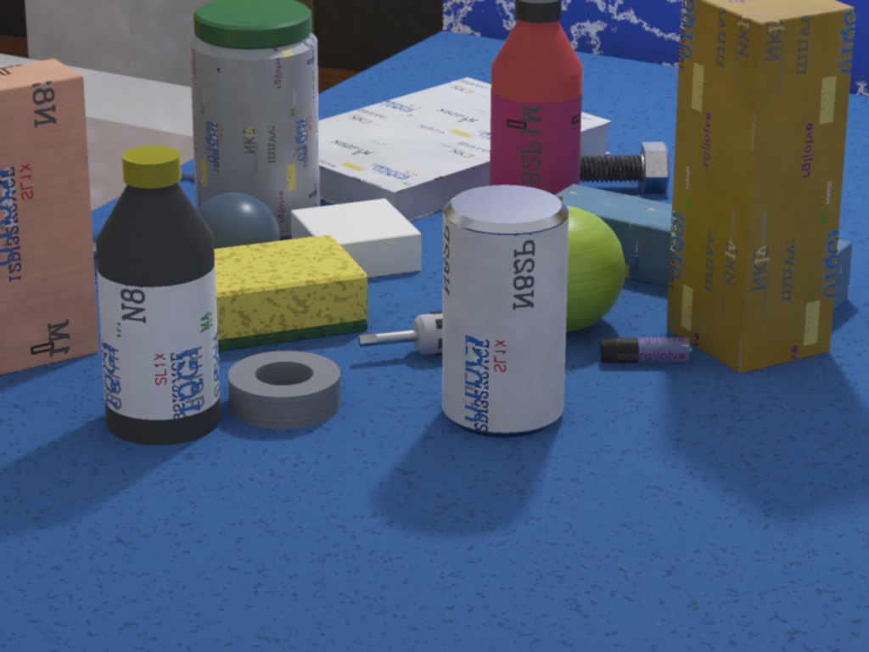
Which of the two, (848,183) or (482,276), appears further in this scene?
(848,183)

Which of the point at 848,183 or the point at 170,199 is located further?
the point at 848,183

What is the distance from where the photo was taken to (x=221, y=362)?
1.355m

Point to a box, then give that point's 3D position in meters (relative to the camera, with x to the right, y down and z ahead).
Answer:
[759, 177], at (0.178, -0.081, 1.297)

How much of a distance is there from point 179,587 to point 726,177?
0.402m

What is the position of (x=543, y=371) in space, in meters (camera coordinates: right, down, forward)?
(0.058, 0.024, 1.253)

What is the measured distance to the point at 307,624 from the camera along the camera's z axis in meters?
1.084

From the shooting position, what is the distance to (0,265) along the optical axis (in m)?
1.312

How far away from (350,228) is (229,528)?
1.156ft

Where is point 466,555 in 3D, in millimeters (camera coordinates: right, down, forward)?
(15, 111, 1145)

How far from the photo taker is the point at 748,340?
4.379ft

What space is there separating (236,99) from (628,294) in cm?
27.3

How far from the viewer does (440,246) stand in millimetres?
1523

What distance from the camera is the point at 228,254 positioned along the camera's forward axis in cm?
141.0

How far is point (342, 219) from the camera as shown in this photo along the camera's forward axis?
1495 mm

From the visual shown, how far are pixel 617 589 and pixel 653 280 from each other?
1.256ft

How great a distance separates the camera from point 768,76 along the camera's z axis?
50.23 inches

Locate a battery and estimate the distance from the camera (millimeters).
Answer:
(645,350), 1347 millimeters
